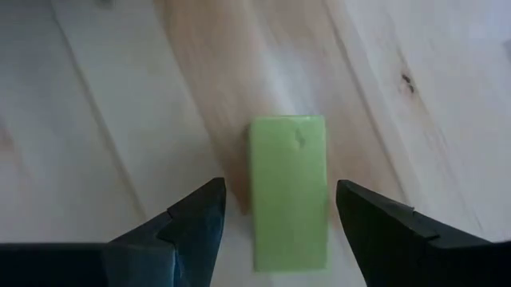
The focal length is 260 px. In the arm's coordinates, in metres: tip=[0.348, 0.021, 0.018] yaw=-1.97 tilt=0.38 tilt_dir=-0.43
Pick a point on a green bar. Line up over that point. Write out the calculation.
Green bar: at (288, 155)
Spot straight below the gripper: (283, 189)
Gap right in the image ≈ 0.000 m
Gap up in the image ≈ 0.014 m
Image right, in the arm's axes = (cos(yaw), sin(yaw)) = (cos(-1.97), sin(-1.97)) = (-0.389, -0.921)
Image up, in the arm's axes = (-sin(yaw), cos(yaw)) = (0.921, -0.389)
Move = gap right * image right + gap up * image up = 0.000 * (-0.389, -0.921) + 0.014 * (0.921, -0.389) = (0.013, -0.005) m
Goal = tip + move = (0.348, 0.021) + (0.013, -0.005) = (0.361, 0.016) m
Length of the move = sqrt(0.013^2 + (-0.005)^2) = 0.014 m
Lined up to begin with (within 0.02 m)? 0.014 < 0.02, so yes
